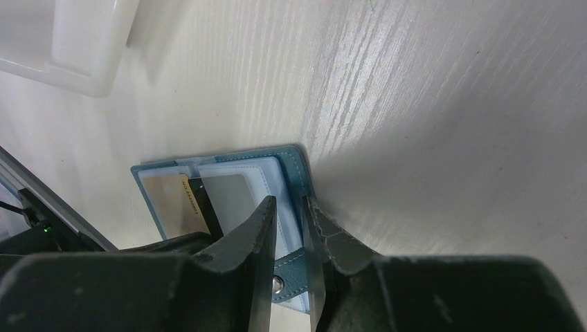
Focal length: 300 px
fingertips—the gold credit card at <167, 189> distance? 4.1 in.
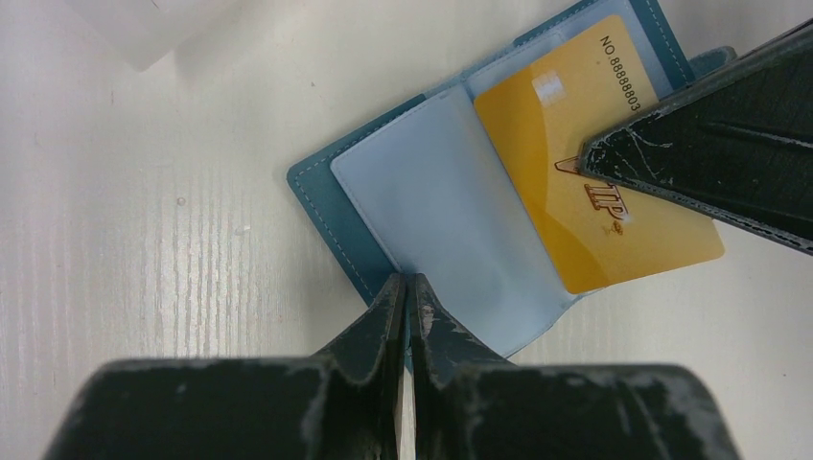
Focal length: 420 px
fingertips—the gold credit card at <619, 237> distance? 3.0 in.
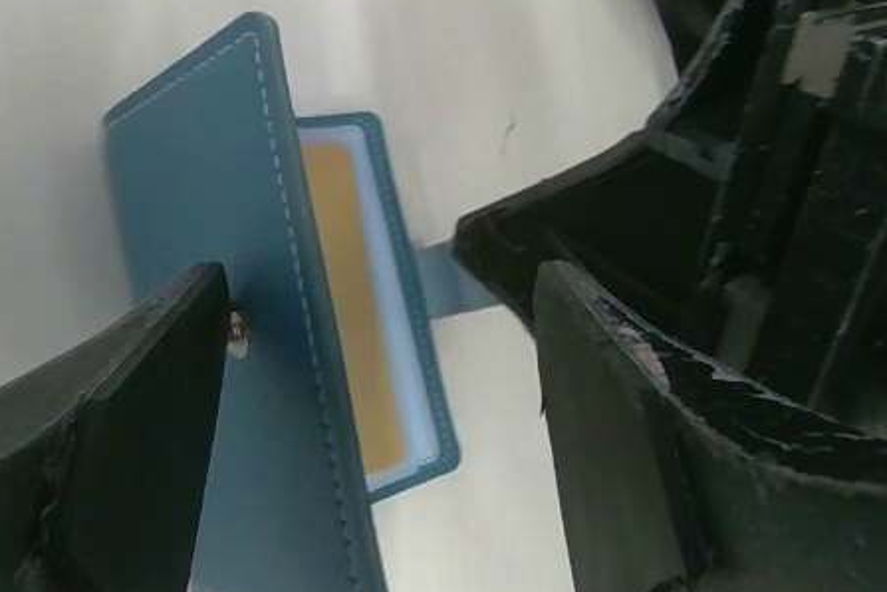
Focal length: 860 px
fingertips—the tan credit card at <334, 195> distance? 3.3 in.
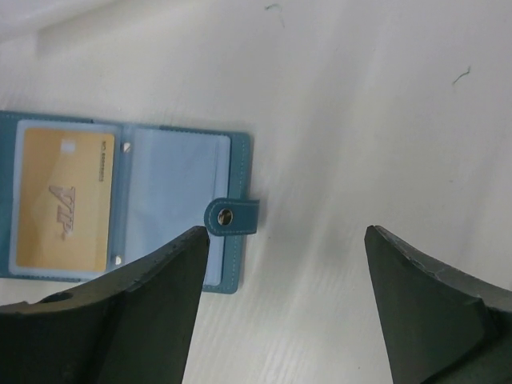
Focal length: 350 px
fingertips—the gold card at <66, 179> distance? 5.9 in.
